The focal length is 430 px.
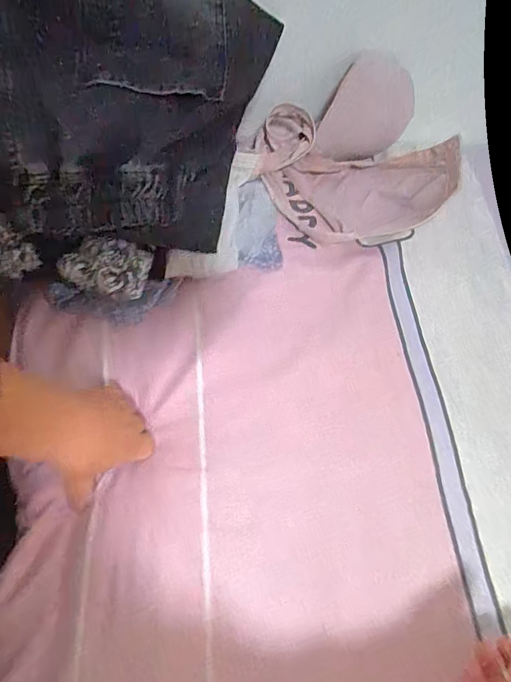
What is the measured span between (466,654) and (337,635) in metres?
0.11

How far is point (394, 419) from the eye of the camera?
0.45m

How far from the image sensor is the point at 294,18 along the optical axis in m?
0.48

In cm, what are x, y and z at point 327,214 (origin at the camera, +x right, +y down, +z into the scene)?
(9.3, -16.6, 55.9)

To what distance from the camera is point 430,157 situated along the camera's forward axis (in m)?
0.53

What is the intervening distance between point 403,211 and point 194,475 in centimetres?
40.2

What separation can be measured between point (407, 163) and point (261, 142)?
0.19m

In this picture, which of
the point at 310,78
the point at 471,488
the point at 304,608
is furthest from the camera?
the point at 310,78

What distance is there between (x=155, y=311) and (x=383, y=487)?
1.012 ft

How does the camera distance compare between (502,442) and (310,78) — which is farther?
(310,78)

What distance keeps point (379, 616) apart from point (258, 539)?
129mm

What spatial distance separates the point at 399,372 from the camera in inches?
18.36

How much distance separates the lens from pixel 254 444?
43.7 cm

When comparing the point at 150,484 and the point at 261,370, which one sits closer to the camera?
the point at 150,484

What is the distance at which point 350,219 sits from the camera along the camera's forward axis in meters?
0.55

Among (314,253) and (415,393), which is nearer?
(415,393)

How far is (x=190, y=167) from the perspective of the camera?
1.254 feet

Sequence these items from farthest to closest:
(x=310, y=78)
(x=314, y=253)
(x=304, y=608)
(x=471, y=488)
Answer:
(x=310, y=78) → (x=314, y=253) → (x=471, y=488) → (x=304, y=608)

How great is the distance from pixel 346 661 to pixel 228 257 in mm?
413

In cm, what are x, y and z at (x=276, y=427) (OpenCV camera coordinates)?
(2.2, 8.9, 44.4)

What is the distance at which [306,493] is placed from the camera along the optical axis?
430mm

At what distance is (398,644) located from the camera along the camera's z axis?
0.38 metres

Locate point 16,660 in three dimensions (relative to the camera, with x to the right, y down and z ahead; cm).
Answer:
(-19.6, 26.1, 35.0)
